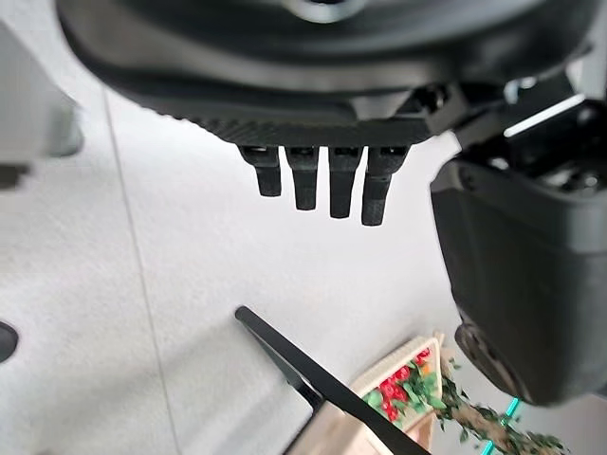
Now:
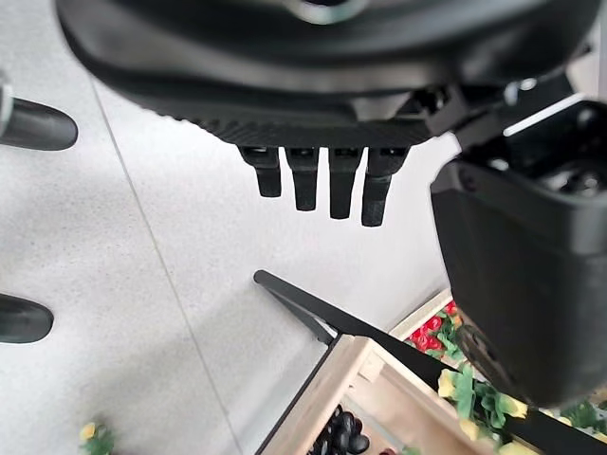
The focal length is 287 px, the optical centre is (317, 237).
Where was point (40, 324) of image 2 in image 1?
[3, 345]
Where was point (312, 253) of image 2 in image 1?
[296, 293]
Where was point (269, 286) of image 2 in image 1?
[249, 325]
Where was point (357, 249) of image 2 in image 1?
[338, 292]
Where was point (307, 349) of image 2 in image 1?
[276, 392]
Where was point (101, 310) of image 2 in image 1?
[70, 337]
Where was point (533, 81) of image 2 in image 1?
on the gripper
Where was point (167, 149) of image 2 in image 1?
[173, 178]
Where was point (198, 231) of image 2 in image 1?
[188, 262]
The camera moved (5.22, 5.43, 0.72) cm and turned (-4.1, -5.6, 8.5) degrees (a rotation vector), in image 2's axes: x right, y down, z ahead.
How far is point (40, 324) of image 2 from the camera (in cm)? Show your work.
In image 1: (3, 345)
Lens distortion: too large to triangulate
Estimated depth ~ 45.6 cm
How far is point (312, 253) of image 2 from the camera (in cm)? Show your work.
In image 1: (296, 293)
Lens distortion: small
Without the rotation = (296, 293) rotated by (4.1, 5.6, -8.5) degrees = (331, 272)
Parallax in x = 331 - 312 = 19 px
Pixels from centre = 331 - 317 = 14 px
Depth = (focal length * move right - pixels from centre * move ahead) / parallax = (287 * 5.22 - 14 * 0.72) / 19 = (1498.14 - 10.08) / 19 = 1488.06 / 19 = 78.3 cm
